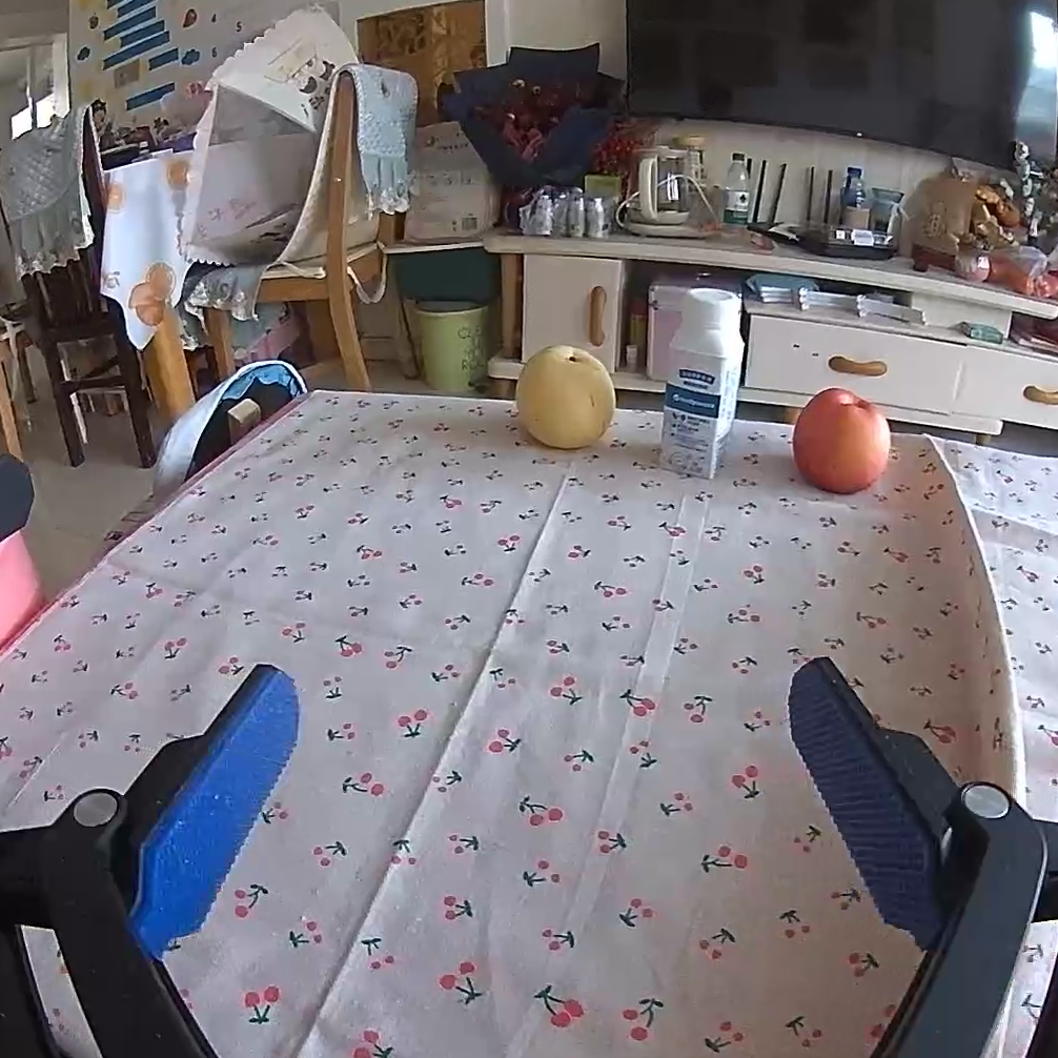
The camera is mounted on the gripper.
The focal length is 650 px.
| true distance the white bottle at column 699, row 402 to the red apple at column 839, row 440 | 0.108 m |
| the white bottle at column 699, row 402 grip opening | 0.050 m |
